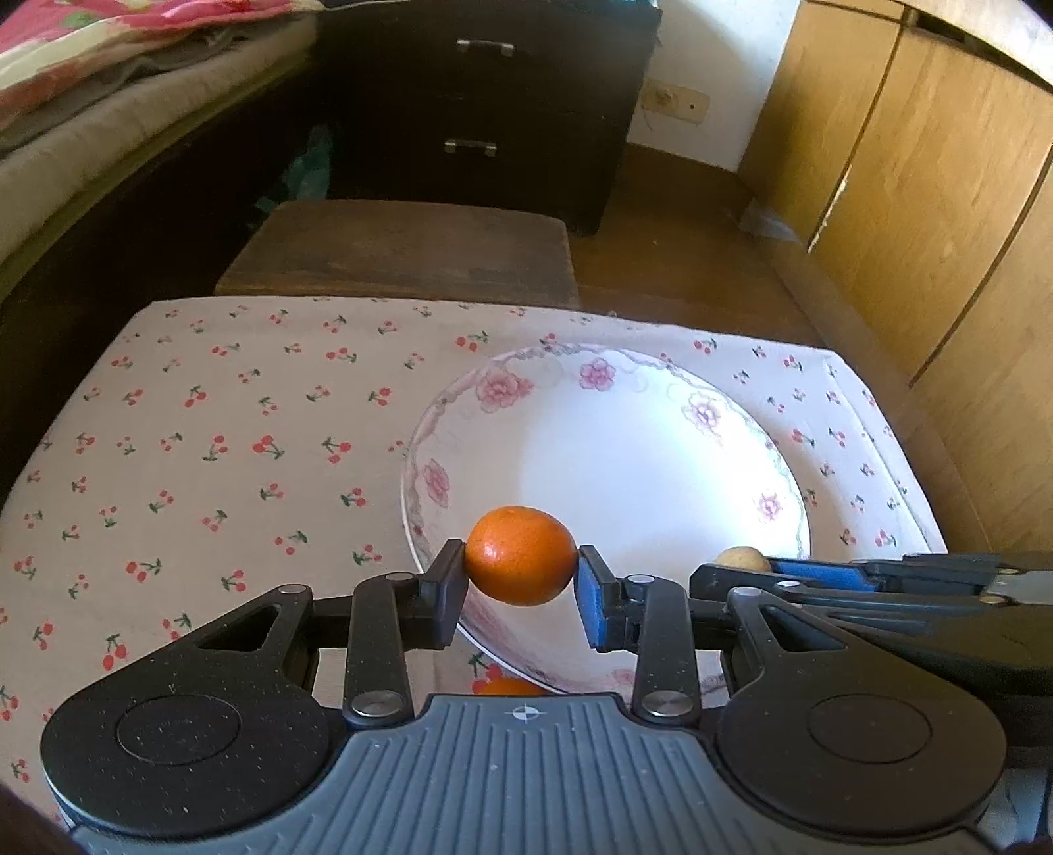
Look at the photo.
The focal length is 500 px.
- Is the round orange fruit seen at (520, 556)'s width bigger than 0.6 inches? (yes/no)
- Yes.
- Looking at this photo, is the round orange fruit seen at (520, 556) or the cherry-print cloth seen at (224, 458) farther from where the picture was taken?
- The cherry-print cloth.
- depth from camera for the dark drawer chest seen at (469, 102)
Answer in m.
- 0.690 meters.
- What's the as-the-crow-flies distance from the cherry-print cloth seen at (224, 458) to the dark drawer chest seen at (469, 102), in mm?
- 760 millimeters.
